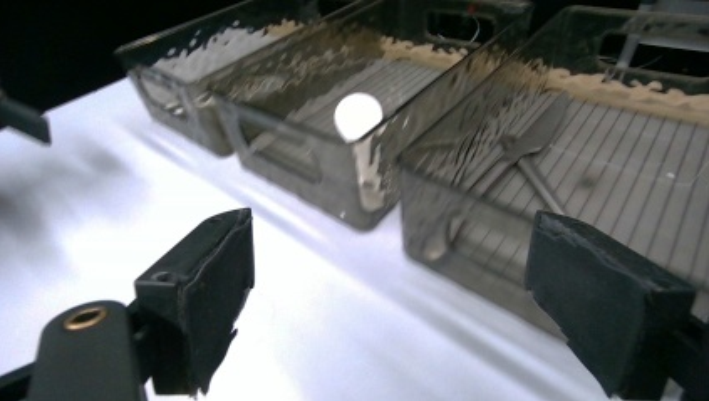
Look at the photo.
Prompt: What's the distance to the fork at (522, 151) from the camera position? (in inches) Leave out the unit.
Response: 11.6

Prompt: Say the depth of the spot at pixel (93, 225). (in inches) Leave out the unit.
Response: 11.7

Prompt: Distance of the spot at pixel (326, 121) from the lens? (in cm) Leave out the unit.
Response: 36.7

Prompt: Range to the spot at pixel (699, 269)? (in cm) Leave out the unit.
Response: 20.5

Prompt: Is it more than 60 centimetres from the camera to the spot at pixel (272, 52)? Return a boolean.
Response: False

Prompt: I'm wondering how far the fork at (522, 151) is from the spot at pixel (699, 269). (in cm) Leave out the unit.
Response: 13.3

